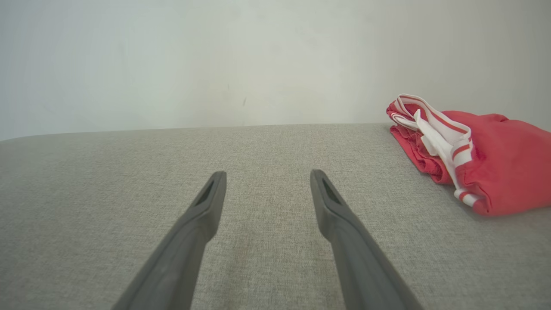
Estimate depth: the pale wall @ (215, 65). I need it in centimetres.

45.5 cm

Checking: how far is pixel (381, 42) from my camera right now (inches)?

15.9 in

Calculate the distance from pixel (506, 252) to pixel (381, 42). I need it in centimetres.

41.3 cm

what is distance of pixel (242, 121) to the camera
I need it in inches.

20.2 in

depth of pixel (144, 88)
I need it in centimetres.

49.6 cm

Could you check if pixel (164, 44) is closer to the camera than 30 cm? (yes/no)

no

